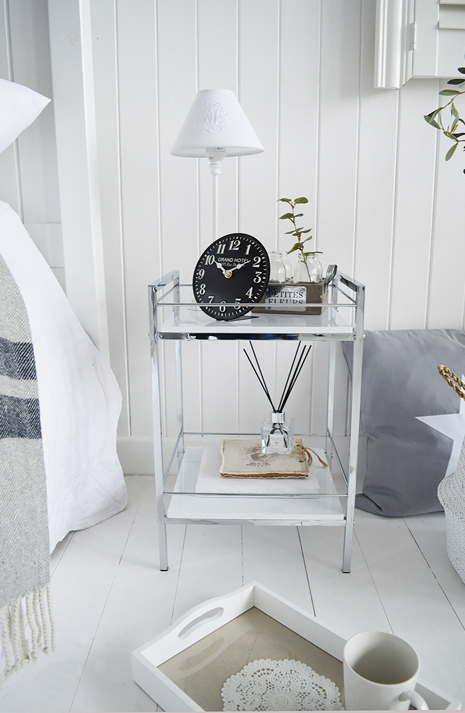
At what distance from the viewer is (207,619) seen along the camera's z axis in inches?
42.8

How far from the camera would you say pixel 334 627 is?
1.11 meters

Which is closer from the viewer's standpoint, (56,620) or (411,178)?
(56,620)

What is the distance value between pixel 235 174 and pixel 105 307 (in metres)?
0.55

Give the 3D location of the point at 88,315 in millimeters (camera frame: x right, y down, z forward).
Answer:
(-410, -118, 1592)

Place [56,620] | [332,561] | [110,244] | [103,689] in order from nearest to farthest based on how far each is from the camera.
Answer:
[103,689] → [56,620] → [332,561] → [110,244]

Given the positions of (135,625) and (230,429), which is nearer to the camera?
(135,625)

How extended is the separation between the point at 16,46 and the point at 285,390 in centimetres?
121

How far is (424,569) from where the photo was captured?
133cm

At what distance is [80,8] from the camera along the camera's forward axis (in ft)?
4.69

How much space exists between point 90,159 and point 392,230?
89cm

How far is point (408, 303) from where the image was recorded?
1.70m

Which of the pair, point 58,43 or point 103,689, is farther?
point 58,43

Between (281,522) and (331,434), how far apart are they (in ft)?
1.23

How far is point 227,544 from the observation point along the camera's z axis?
144cm

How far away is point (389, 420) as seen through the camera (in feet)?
5.07

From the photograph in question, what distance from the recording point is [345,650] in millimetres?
815

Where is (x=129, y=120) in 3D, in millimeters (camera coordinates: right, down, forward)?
(-292, -669, 1580)

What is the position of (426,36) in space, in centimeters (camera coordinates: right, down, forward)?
(51, -85, 148)

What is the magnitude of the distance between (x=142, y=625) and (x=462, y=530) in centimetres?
72

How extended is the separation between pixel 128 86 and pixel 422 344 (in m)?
1.10

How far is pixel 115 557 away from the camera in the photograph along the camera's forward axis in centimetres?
138

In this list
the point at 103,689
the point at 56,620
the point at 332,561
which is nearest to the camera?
the point at 103,689
